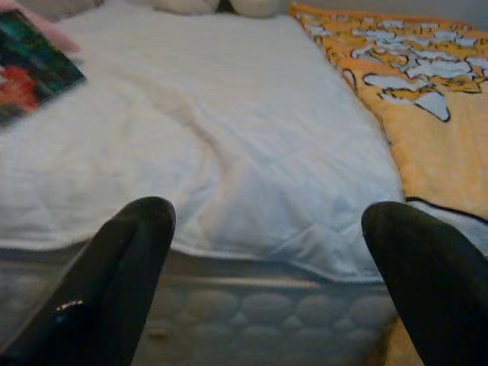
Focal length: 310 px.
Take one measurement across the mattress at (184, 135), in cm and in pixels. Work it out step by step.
True size ≈ 52.5 cm
Edge pixels: (21, 119), (389, 156)
Size in the image = sqrt((389 - 21)^2 + (156 - 119)^2) = 370 px
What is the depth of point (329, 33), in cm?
106.8
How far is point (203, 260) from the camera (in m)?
0.376
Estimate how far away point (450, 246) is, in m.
0.068
